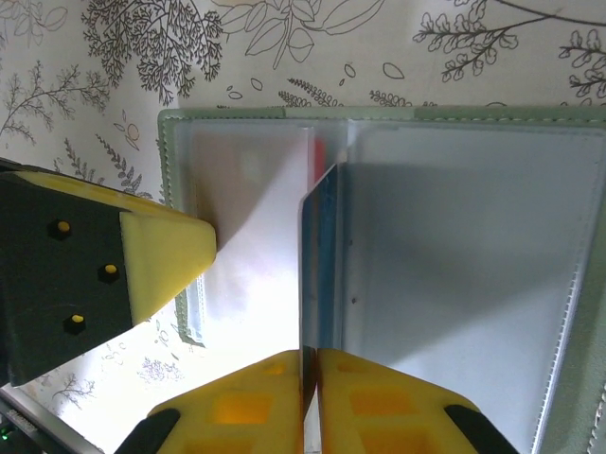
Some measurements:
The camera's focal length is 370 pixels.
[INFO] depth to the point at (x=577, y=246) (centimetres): 8.7
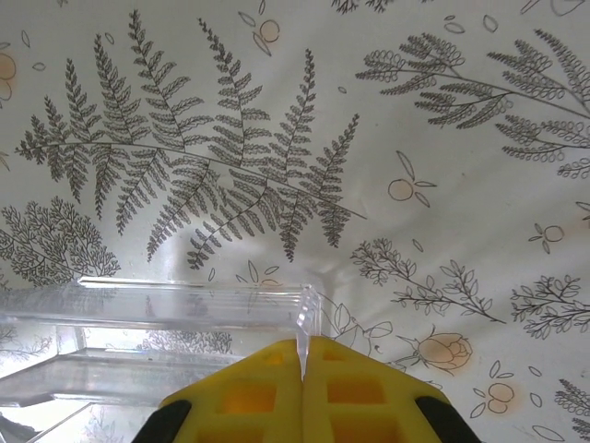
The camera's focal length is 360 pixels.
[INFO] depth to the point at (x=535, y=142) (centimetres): 11.5
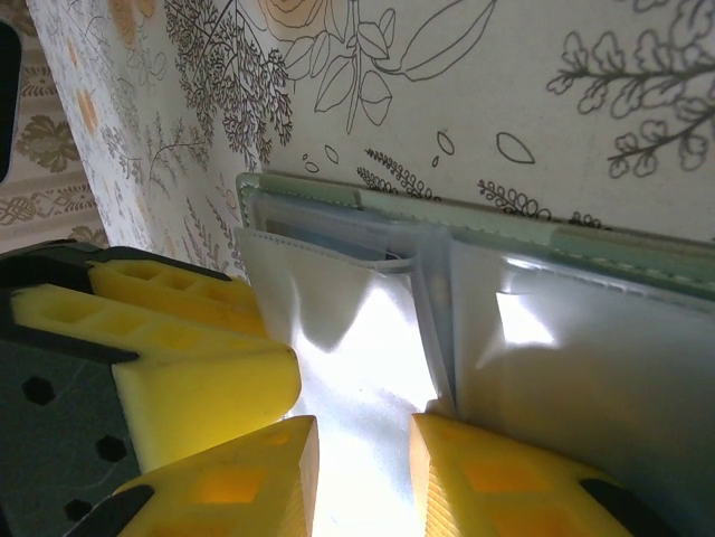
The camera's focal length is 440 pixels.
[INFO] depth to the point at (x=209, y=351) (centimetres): 9.4
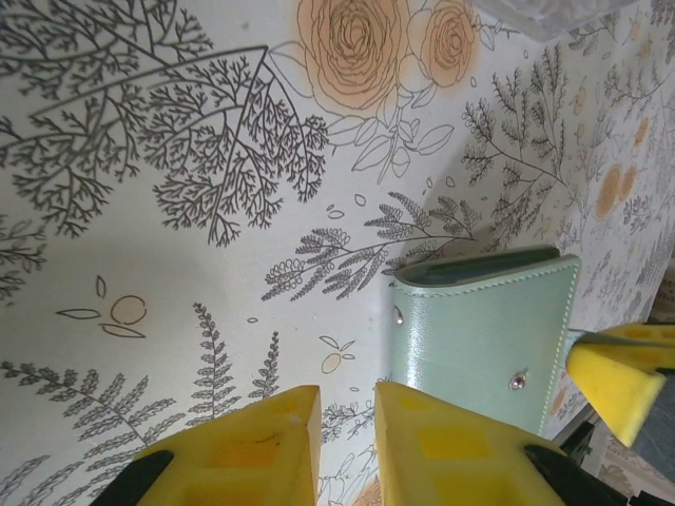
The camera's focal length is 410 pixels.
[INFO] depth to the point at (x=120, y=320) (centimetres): 9.2
